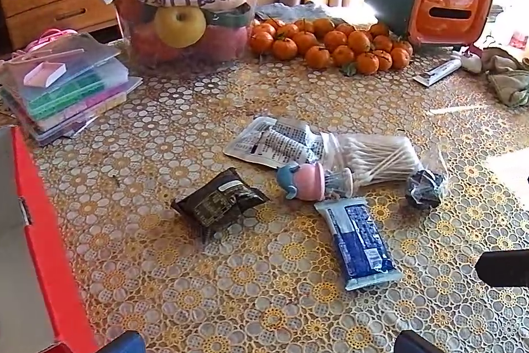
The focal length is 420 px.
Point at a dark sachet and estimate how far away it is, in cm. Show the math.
Location: (219, 203)
Edge pixels: (190, 221), (246, 183)
Span in pixels = √((246 − 190)² + (221 − 183)²) = 68 px
Actual span ≈ 5.8 cm
Depth = focal length × actual span / span in pixels = 420 × 5.8 / 68 = 35.8 cm
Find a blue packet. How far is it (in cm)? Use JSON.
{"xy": [360, 244], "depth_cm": 34.3}
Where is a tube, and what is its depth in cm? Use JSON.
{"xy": [438, 70], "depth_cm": 56.9}
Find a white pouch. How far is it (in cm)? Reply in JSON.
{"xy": [275, 142], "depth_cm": 41.7}
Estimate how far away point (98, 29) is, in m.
1.39
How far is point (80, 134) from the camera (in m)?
0.44
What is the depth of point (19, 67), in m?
0.44
